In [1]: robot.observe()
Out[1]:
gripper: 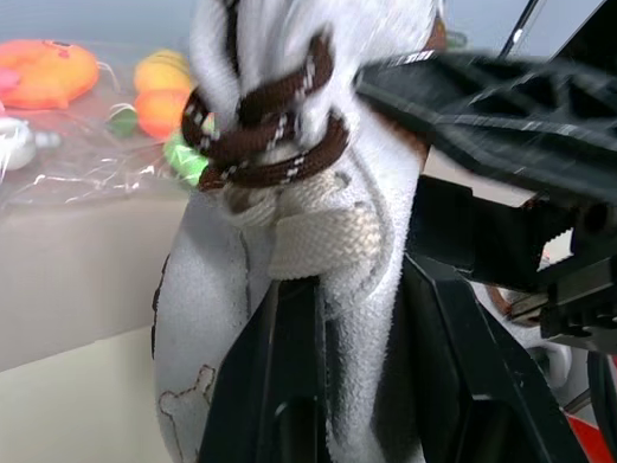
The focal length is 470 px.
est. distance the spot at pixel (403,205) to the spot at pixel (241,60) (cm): 3.6
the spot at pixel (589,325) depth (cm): 10.2
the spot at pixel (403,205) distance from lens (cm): 7.9
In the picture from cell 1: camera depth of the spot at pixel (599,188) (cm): 8.1
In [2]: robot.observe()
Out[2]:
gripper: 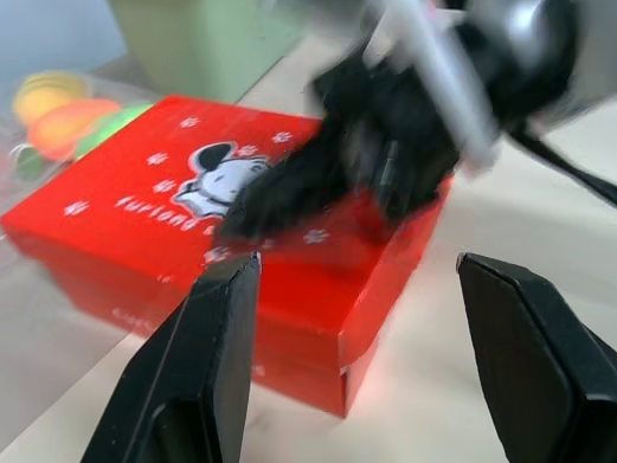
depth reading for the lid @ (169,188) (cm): 26.8
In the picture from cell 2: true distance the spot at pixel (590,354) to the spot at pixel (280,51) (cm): 55.5
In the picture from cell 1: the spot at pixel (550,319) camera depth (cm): 11.8
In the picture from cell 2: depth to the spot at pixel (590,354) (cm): 6.3
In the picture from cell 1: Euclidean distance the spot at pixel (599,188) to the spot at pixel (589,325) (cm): 3.8
